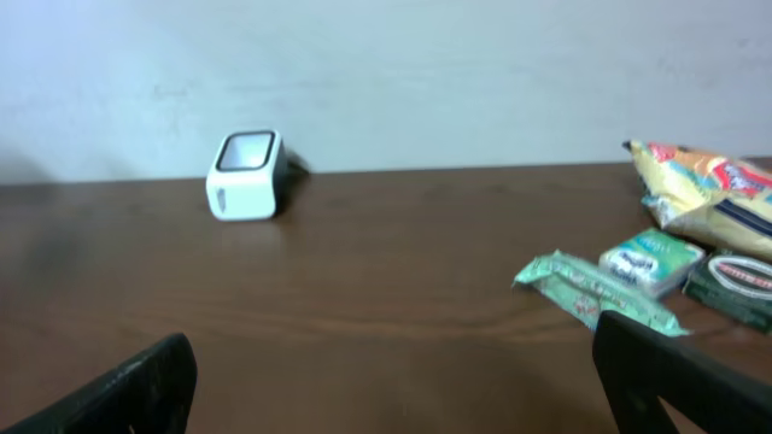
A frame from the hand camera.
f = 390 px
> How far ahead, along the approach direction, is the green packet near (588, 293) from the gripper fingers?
Something like 0.176 meters.
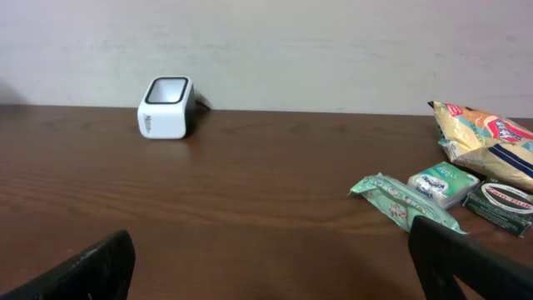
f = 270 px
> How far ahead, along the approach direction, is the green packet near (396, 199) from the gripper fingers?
Something like 0.181 meters.
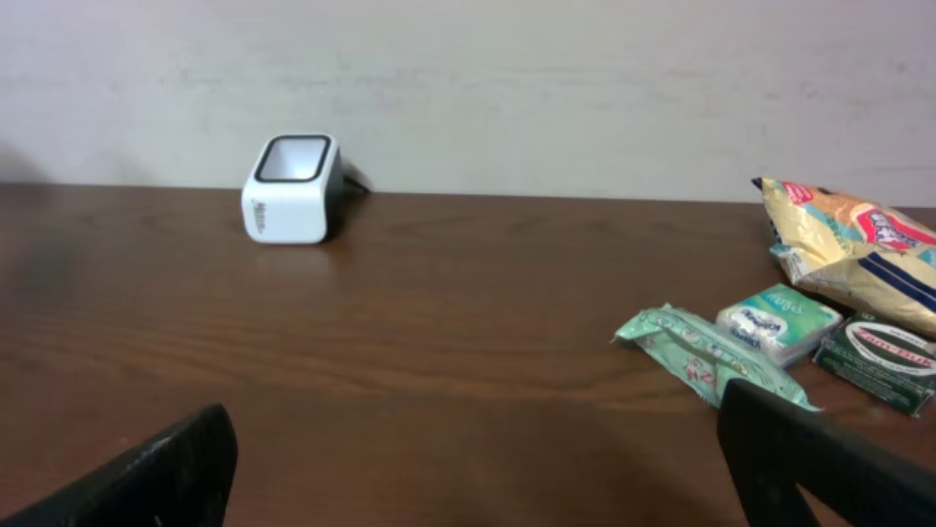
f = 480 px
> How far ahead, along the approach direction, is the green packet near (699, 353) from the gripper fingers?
Something like 0.179 meters.
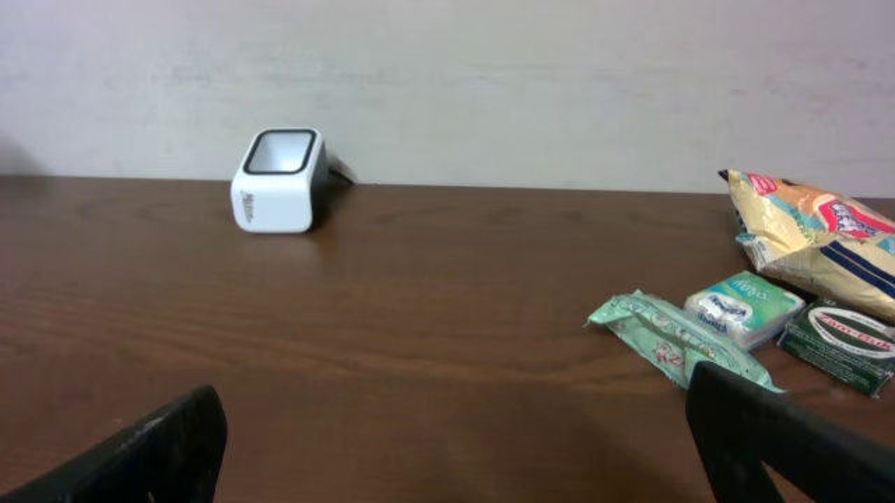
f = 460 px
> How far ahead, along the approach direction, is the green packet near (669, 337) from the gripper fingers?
Something like 0.179 meters.
